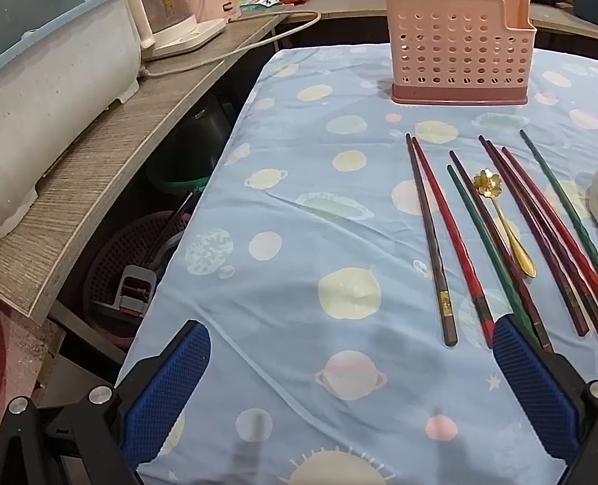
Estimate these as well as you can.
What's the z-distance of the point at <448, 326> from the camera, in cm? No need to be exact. Estimated at 21 cm.
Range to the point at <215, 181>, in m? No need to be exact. The camera is 0.39 m from the point at <215, 181>.
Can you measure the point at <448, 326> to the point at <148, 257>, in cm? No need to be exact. The distance is about 60 cm.
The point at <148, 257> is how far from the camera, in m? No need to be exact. Looks like 0.65 m.
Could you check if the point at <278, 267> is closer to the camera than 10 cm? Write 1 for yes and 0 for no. 0
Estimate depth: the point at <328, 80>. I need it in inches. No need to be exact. Its depth is about 19 in.
